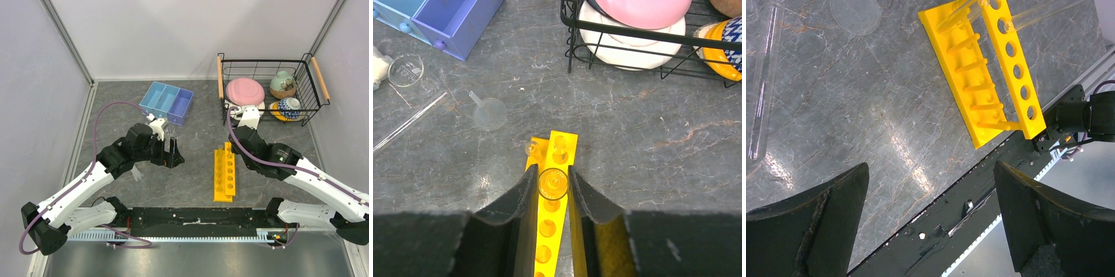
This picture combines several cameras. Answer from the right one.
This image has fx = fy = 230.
How far left or right should I steer the arm to line up with the loose tube at (x=760, y=86)? -> left by 194 millimetres
Estimate the camera's range to the loose tube at (x=760, y=86). -> roughly 253 millimetres
